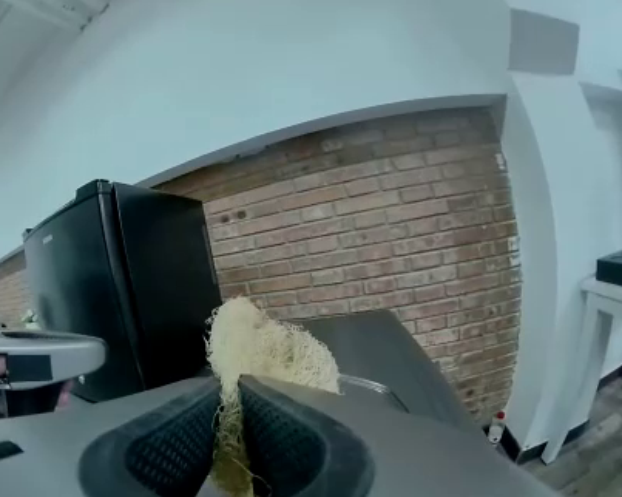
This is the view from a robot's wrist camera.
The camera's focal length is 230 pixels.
For this image, determine the depth of point [434, 264].
Answer:
85.8cm
What is the depth value of point [218, 175]?
Answer:
87.3cm
From the camera's viewpoint, is point [99, 284] closer in than point [34, 223]?
Answer:
yes
What is the Euclidean distance between point [434, 264] and point [70, 85]?
Answer:
208.3cm
How far away does point [253, 93] sit from the point where this was shot?
Answer:
71.7cm
Need depth of point [70, 85] from the camera.
Answer:
72.6cm
Measure the straight-line distance from point [218, 175] to point [99, 284].
Answer:
68.6cm
